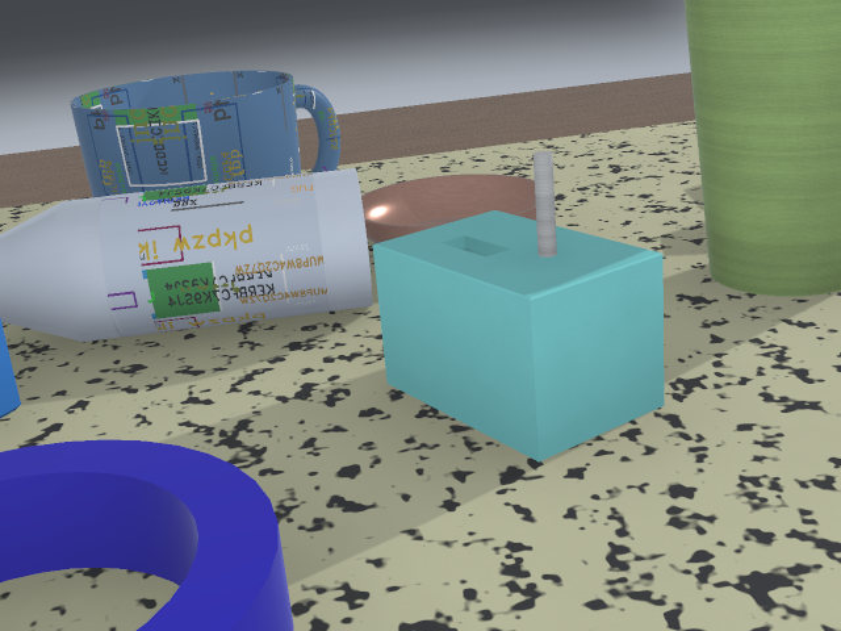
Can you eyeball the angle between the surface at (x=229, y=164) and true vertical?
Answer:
3°
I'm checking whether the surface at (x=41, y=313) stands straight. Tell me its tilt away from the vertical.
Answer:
19°
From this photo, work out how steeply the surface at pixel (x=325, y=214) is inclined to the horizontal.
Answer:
52°
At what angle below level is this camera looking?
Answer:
20°
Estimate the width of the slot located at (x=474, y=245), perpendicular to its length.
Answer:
0.3 inches
